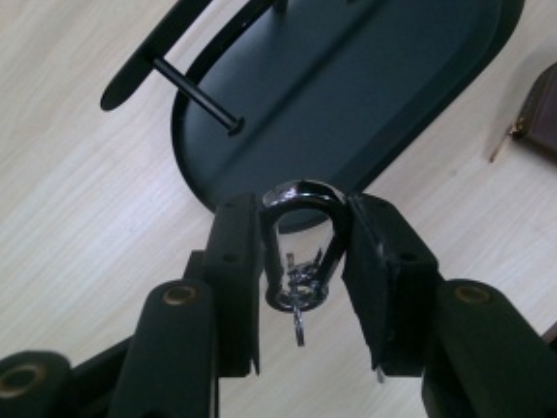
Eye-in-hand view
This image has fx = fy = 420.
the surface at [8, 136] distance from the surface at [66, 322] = 6.1 inches
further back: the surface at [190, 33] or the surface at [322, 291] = The surface at [190, 33]
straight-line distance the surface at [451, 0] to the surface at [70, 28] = 11.6 inches
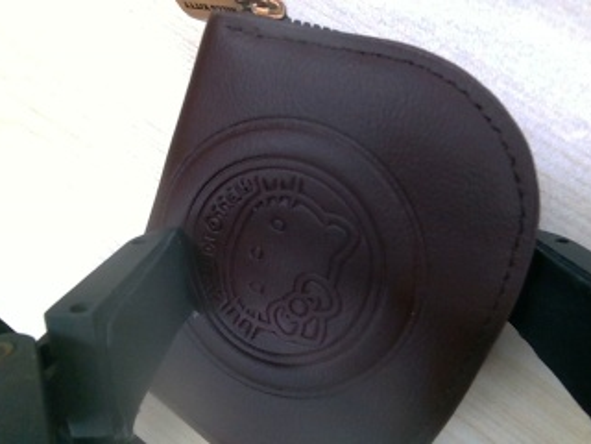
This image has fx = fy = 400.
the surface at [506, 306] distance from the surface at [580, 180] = 1.5 inches
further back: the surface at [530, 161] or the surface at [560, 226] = The surface at [560, 226]
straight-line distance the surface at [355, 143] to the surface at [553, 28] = 2.1 inches
